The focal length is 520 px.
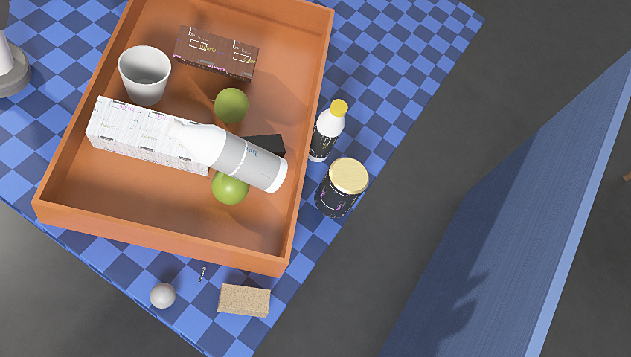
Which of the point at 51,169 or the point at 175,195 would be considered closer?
the point at 51,169

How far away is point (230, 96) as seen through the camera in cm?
97.1

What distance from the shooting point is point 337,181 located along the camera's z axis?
0.898 m

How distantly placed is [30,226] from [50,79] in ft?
2.137

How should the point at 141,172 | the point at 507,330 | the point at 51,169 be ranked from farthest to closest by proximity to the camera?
the point at 141,172 > the point at 507,330 > the point at 51,169

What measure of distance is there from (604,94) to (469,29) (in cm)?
36.3

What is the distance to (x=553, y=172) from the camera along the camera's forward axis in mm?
1179

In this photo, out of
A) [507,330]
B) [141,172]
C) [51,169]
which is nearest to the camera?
[51,169]

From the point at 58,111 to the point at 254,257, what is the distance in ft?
1.490

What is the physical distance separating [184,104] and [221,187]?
8.85 inches

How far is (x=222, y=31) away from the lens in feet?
3.702

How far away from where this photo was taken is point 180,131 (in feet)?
2.630

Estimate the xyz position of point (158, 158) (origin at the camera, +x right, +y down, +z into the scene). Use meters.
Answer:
(-0.273, -0.034, 0.911)

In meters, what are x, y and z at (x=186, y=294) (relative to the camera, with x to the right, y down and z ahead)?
(-0.210, 0.189, 0.851)

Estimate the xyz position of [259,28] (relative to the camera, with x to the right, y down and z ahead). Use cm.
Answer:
(-12.5, -33.3, 116.1)

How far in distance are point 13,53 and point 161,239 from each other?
0.447 metres

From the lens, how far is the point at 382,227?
1748mm

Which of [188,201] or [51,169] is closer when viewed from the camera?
[51,169]

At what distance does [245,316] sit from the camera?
0.860 meters

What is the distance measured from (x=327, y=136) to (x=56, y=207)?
1.511ft

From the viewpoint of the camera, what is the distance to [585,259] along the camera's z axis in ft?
6.275

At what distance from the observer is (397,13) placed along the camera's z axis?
131.2 centimetres
